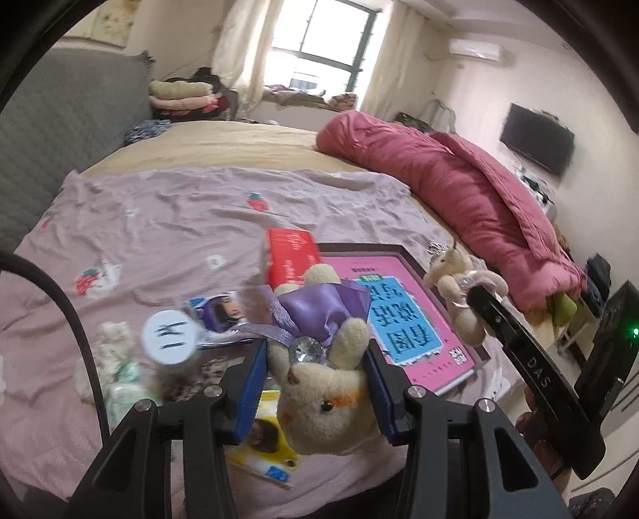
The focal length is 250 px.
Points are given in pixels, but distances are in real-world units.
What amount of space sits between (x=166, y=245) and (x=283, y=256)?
9.87 inches

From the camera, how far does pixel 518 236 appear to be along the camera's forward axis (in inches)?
21.56

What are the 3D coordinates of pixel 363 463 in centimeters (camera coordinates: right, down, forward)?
(5.3, 20.7, 21.4)

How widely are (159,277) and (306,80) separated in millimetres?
3749

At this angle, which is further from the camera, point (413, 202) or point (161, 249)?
point (413, 202)

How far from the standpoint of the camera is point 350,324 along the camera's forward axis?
112mm

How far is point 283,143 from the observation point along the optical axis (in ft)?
3.67

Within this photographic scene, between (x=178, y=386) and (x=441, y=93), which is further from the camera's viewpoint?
(x=441, y=93)

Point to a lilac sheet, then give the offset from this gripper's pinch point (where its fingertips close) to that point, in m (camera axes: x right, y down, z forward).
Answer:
[159,223], offset (-0.324, -0.149, 0.293)

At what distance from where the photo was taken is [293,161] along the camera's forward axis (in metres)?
0.90

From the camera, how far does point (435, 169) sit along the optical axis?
80.8 centimetres

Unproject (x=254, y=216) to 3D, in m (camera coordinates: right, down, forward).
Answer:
(-0.131, -0.132, 0.496)

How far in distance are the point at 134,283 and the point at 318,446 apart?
0.34 metres

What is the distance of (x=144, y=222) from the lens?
41.4 cm

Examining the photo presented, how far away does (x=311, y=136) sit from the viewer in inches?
56.55

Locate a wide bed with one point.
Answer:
(224, 151)

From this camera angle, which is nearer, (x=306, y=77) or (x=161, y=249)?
(x=161, y=249)

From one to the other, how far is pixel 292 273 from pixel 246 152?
0.83 meters

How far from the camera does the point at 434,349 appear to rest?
1.137ft
